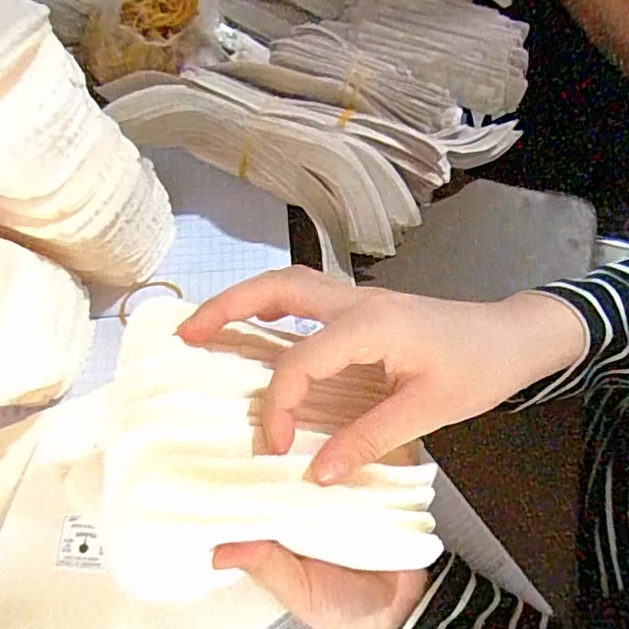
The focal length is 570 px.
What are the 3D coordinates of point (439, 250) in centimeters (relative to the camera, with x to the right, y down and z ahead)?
(10.0, -5.1, 45.8)

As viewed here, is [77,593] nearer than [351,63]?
Yes

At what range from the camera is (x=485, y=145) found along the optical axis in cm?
45.3

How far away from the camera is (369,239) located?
41.8cm

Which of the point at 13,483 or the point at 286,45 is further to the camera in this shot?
the point at 286,45

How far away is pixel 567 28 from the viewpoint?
0.649 m

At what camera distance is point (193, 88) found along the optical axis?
41.7 centimetres

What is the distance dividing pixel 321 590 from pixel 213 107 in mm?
323

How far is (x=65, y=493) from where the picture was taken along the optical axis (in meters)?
0.331

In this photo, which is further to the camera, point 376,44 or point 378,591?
point 376,44

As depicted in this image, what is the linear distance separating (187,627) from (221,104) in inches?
13.39

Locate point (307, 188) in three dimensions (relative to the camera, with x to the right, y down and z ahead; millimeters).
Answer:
(-5, -91, 412)

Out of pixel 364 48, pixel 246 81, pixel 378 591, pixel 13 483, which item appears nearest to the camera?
pixel 378 591

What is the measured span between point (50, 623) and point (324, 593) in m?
0.156

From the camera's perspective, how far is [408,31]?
1.644 feet

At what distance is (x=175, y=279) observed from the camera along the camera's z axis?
0.420 meters

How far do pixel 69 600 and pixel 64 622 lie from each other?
1.1 centimetres

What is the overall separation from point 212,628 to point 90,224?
0.767 feet

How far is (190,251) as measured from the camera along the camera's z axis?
43.1 centimetres

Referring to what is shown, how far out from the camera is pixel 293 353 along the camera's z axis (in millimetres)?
243

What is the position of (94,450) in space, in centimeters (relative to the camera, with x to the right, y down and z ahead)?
(-13.0, 8.0, 33.8)

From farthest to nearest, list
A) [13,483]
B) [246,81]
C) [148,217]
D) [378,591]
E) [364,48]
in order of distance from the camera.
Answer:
1. [364,48]
2. [246,81]
3. [148,217]
4. [13,483]
5. [378,591]

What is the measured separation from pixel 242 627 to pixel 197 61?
412 mm
